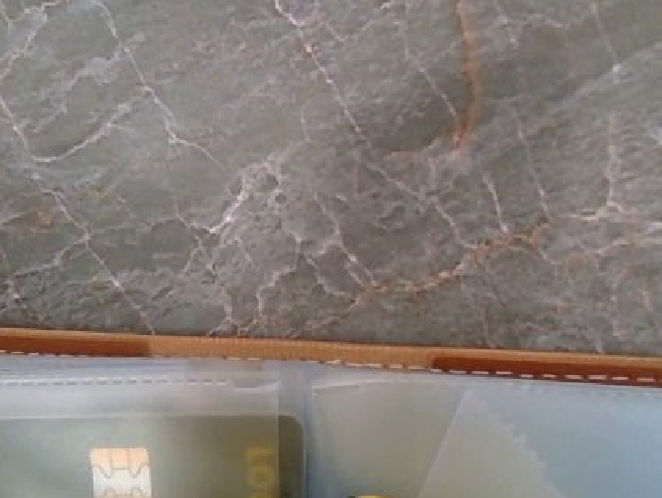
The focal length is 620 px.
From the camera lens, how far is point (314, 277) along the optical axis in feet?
0.296

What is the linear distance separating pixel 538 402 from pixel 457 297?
0.018 meters

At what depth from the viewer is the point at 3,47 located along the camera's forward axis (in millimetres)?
94

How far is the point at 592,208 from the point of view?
0.082m

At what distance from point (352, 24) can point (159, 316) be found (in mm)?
52

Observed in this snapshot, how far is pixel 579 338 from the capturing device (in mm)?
84

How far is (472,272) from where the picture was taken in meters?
0.086

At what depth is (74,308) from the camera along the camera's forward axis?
0.098 meters

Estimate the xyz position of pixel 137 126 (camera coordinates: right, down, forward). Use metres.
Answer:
(-0.029, -0.018, 0.092)

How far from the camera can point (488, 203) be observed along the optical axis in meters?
0.084

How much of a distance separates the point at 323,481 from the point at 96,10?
0.250ft

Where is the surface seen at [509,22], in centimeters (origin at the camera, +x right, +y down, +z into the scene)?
(2.3, -2.9, 8.1)

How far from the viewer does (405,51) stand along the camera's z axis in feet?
0.273

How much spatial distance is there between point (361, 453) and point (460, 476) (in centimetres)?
1.4

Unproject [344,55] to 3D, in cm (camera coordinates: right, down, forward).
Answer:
(0.2, -2.6, 8.5)

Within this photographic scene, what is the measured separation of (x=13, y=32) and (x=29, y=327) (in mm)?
46

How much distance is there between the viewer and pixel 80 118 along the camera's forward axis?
3.67 inches

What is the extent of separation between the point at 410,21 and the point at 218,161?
0.033 metres
